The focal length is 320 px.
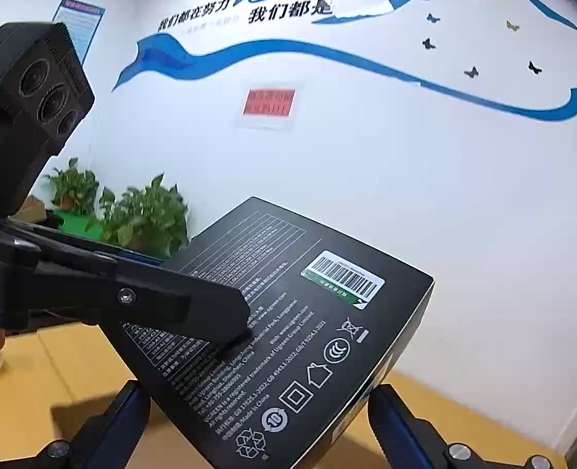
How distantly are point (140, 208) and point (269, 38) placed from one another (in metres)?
0.961

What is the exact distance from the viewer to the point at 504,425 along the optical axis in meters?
0.686

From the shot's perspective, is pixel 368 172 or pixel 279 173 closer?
pixel 368 172

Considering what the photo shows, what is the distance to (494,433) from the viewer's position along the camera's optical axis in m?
0.615

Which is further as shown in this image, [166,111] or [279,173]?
[166,111]

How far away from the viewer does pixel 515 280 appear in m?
0.741

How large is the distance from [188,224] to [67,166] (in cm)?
136.8

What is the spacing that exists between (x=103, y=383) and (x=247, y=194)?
91.0 cm

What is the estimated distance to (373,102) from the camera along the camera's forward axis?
1001mm

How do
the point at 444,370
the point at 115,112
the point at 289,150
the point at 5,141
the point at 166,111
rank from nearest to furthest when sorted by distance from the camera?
the point at 5,141 → the point at 444,370 → the point at 289,150 → the point at 166,111 → the point at 115,112

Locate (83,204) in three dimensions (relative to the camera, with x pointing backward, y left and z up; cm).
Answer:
(-185.4, 139.1, 26.5)

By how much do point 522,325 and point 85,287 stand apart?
3.323ft

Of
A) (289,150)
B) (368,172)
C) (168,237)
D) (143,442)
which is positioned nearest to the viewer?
(143,442)

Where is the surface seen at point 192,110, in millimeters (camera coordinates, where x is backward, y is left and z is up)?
(-1447, 453, 635)

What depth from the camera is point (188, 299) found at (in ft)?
0.271

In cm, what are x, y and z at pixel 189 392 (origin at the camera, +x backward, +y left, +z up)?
(-9.0, 3.2, -5.1)

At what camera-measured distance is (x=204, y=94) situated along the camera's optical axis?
4.641ft

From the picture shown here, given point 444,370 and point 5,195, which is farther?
point 444,370

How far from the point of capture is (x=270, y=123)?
1.210 metres

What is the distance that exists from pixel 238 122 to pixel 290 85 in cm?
27.7

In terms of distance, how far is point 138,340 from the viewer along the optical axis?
0.332 ft

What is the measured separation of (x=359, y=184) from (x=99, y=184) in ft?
5.973

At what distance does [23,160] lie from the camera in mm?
88
